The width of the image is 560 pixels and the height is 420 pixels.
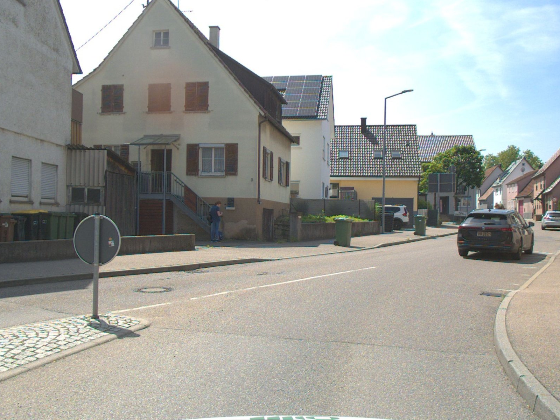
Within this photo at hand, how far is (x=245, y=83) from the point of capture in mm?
27149

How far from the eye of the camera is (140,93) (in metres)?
25.3

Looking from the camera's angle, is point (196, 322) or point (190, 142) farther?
point (190, 142)

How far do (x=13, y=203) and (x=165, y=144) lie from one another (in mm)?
7962

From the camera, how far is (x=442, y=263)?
1558 cm

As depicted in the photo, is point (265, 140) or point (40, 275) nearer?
point (40, 275)

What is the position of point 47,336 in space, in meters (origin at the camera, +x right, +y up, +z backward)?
(-2.41, -1.25, -5.81)

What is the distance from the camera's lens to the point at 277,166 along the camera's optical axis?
29.0 m

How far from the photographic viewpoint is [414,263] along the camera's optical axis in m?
15.1

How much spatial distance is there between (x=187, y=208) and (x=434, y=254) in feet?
34.6

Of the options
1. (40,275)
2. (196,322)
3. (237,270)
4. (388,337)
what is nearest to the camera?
(388,337)

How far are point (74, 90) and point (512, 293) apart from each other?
17.1 meters

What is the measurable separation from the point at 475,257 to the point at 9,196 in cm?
1414

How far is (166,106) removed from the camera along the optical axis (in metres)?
25.1

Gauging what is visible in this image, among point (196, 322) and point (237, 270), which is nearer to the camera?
point (196, 322)

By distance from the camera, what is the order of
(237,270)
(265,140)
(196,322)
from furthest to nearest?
(265,140) > (237,270) > (196,322)

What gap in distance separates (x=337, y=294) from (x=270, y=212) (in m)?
17.3

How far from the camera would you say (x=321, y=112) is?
1415 inches

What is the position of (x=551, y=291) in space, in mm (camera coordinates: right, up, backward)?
(4741, -1360, -10033)

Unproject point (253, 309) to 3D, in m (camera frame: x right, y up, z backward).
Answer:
(-0.38, -1.36, -8.13)

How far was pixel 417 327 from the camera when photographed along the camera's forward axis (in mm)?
7225

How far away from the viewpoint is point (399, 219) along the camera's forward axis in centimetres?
3865

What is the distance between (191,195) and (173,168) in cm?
204
